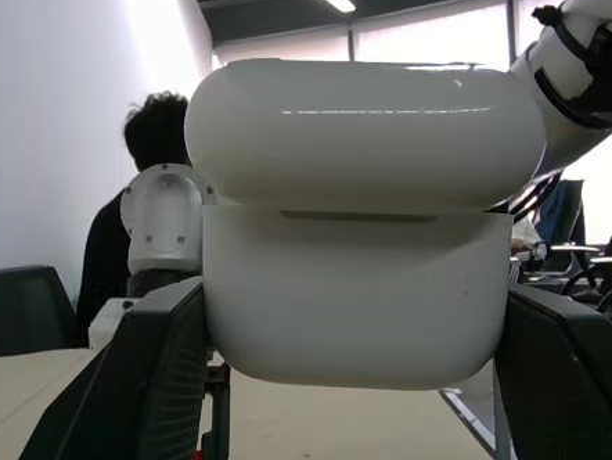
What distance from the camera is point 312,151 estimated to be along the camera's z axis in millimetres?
74

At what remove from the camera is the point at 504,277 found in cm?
8.6

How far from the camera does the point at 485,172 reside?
0.07m

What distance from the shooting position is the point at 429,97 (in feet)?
0.24

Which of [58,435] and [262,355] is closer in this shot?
[58,435]

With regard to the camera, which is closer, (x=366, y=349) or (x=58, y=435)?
(x=58, y=435)

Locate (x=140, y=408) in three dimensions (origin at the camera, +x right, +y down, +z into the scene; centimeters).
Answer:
(-1.9, 2.1, 6.3)

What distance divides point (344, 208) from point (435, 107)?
0.75 inches

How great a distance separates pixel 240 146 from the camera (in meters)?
0.07

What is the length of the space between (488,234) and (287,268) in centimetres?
3.1

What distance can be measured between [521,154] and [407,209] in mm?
17

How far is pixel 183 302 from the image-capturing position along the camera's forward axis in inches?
3.32

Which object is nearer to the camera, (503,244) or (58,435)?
(58,435)

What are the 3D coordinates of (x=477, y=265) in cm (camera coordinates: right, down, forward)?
(2.6, 0.5, 8.4)

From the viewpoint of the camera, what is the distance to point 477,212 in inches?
3.21

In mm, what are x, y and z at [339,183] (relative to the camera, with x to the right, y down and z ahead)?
(5, -6, 77)

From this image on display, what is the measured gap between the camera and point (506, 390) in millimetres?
89

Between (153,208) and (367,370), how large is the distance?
280mm

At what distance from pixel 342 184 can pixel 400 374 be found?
3.3 centimetres

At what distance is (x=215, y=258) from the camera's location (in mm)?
89
